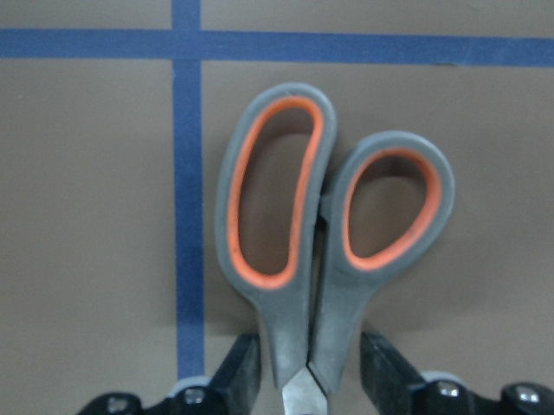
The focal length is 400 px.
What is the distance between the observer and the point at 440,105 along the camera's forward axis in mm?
143

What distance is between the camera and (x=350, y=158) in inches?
5.54

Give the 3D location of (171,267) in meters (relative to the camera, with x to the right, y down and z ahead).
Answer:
(-0.039, 0.022, 0.147)

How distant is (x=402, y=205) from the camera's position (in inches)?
5.74

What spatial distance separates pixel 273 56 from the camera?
141mm

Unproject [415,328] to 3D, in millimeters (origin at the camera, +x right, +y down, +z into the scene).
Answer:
(51, 45, 150)

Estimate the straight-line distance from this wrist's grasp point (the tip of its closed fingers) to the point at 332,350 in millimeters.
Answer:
23

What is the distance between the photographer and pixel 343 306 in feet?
0.456

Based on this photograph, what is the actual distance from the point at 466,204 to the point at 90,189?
5.35 inches

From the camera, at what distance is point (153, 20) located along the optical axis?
140mm

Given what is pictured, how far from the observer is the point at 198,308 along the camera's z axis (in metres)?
0.149

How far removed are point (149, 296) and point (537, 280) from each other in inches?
5.68

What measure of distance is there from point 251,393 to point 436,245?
0.279ft

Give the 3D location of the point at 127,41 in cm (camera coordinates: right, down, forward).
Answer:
(-5.2, -5.9, 14.0)

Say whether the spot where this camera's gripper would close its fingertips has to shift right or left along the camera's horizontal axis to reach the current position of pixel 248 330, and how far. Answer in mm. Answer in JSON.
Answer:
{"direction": "left", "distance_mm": 23}

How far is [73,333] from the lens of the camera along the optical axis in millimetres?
149

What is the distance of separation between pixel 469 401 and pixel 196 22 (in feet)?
0.476

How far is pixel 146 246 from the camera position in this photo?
0.146 metres

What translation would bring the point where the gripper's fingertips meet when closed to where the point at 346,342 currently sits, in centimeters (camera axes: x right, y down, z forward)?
(1.2, -1.1, -2.0)

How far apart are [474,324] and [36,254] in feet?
0.538

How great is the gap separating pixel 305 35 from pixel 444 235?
87 millimetres
